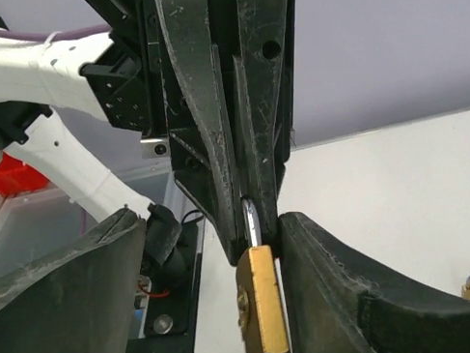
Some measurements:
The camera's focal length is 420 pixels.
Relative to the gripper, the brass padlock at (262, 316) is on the right.
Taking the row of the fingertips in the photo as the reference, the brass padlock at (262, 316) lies below it.
